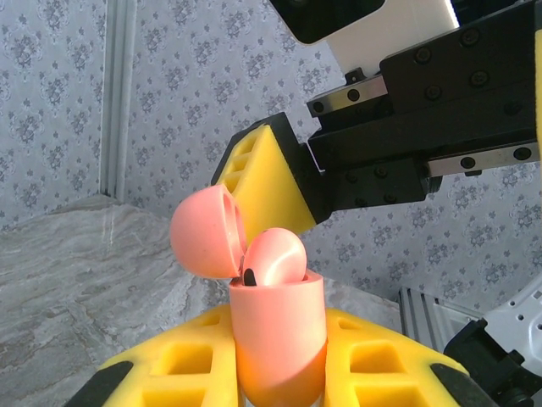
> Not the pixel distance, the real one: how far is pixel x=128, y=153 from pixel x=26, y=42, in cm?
29.4 centimeters
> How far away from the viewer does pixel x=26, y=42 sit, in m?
0.536 meters
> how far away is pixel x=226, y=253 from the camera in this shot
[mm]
77 millimeters
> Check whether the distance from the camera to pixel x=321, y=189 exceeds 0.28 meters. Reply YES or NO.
NO
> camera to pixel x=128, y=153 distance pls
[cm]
78.5 centimeters
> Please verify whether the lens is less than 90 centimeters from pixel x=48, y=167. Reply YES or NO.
YES
